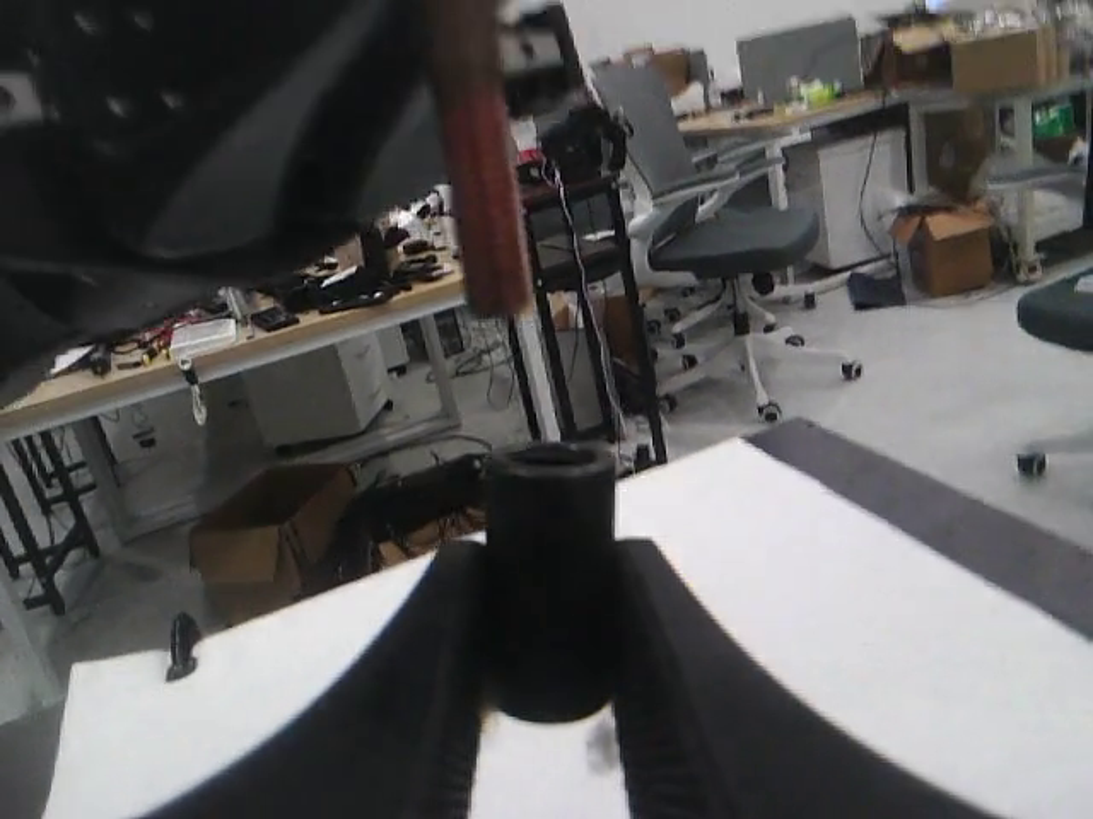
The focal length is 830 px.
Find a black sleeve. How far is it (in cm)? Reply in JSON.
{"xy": [547, 580], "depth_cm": 10.6}
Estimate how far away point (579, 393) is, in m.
2.581
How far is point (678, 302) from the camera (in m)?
3.339
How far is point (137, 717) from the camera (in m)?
0.609
